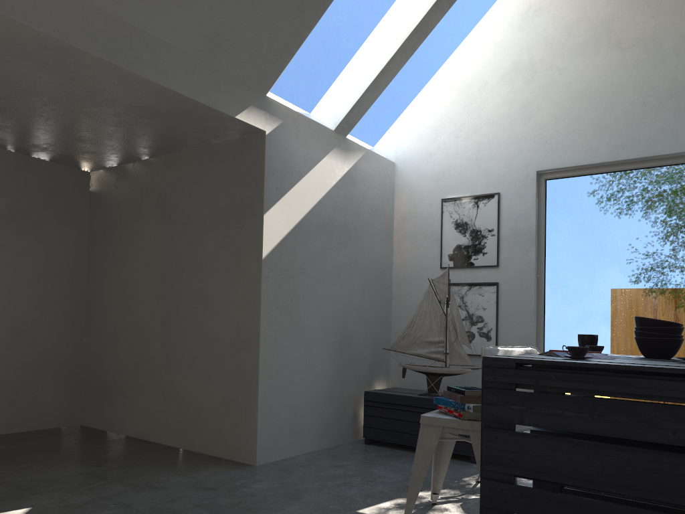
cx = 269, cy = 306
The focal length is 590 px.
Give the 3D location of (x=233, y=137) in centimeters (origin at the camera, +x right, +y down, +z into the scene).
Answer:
(-23, -113, 389)

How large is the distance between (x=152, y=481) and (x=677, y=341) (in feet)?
9.15

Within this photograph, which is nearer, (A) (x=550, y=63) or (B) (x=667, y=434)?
(B) (x=667, y=434)

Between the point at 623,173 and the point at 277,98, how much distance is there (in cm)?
249

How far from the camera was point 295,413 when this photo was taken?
3997 millimetres

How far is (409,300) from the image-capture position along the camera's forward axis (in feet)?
16.4

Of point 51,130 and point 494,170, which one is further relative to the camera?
point 494,170

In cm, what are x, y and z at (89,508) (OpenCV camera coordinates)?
(-85, 94, 272)

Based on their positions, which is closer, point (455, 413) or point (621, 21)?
point (455, 413)

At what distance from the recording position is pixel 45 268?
15.2 feet

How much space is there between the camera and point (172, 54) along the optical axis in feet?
10.3

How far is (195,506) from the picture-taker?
9.26ft

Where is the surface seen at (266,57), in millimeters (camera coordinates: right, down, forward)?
(-6, -1502, 3521)

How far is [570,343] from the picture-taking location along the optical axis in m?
4.30

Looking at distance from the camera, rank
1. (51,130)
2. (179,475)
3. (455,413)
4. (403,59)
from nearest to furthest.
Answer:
1. (455,413)
2. (179,475)
3. (51,130)
4. (403,59)

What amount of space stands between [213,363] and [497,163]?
273cm

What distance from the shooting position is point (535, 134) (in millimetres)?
4427

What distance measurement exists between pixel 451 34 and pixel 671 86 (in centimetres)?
930

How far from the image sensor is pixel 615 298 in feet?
13.6

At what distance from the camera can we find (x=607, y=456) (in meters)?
2.01

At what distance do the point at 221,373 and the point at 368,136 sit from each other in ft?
35.4

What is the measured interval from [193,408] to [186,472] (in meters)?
0.65

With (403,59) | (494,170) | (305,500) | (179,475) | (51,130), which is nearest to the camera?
(305,500)
